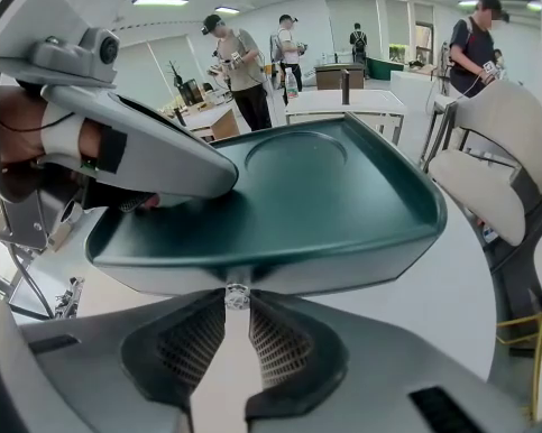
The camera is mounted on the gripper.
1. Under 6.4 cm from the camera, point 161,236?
no
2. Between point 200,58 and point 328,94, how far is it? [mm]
5677
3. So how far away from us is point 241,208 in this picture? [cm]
10.5
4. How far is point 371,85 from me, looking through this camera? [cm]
334.3
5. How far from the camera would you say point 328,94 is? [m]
0.993
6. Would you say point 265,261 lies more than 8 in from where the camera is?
no
